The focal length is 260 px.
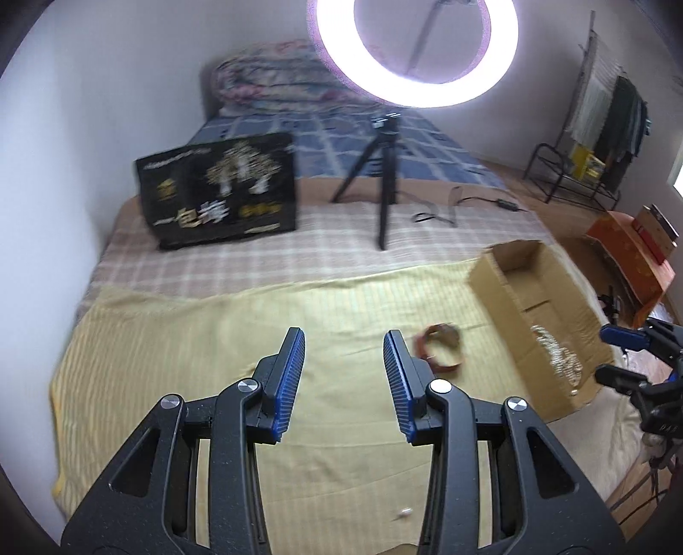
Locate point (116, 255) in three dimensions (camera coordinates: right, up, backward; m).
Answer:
(-0.373, 0.023, -0.314)

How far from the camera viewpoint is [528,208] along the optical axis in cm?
56.8

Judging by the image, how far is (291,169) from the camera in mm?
341

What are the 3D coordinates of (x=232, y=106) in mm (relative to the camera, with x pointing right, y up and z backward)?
(-426, 636, -813)

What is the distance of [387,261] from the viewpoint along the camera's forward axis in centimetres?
37.7

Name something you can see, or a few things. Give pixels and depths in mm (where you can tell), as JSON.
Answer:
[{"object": "pearl necklaces", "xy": [555, 354]}, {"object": "yellow striped cloth", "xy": [213, 324], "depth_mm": 273}, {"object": "brown watch", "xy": [440, 346], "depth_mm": 289}, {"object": "box", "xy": [503, 294], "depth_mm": 283}]

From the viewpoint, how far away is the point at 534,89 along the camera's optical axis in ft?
3.960

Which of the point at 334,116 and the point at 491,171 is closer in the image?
the point at 491,171

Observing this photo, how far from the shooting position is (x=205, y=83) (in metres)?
0.720

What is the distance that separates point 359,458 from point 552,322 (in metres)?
0.359

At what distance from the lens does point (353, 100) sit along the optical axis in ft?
3.026

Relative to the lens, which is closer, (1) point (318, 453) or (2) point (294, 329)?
(2) point (294, 329)

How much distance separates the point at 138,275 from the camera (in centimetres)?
30.2

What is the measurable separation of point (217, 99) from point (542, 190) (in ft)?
7.082

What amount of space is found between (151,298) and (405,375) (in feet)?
1.087

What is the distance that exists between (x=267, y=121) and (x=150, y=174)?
26.61 inches

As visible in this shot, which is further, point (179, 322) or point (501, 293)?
point (501, 293)

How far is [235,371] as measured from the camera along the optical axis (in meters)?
0.242
